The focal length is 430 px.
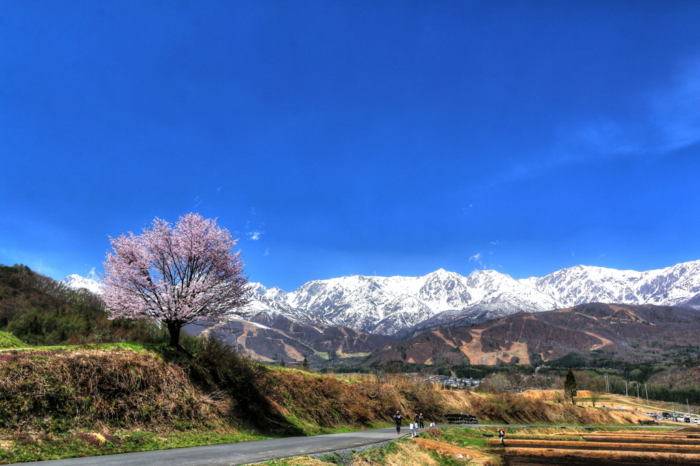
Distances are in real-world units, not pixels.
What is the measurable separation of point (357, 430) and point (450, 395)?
1127 inches

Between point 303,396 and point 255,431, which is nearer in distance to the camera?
point 255,431

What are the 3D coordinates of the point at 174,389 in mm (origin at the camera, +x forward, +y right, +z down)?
(24641, -10110, 9046)

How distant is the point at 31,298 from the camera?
181 feet

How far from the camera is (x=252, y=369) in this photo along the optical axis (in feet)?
115

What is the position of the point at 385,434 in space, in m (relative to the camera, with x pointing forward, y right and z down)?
(34.50, 2.84, 16.25)

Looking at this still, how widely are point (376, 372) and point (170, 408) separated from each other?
4035cm

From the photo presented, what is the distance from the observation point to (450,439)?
128ft

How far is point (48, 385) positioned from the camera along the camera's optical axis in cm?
1939

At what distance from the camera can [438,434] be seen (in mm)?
38000

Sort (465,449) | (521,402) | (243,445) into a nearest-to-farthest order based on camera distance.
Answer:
(243,445)
(465,449)
(521,402)

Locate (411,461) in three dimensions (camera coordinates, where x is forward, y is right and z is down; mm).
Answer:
(25875, 3704, 13845)

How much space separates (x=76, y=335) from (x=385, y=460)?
1011 inches

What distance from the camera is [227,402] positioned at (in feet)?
87.7

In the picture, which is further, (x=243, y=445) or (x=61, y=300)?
(x=61, y=300)

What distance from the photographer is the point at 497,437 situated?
4853cm

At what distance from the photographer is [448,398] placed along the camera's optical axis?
204 ft

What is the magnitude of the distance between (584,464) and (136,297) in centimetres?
3567

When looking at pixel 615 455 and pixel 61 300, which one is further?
pixel 61 300

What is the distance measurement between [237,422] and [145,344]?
7656 mm

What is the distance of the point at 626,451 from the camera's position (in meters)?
42.6

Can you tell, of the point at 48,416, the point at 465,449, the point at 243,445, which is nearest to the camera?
the point at 48,416

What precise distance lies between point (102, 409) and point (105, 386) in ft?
4.33
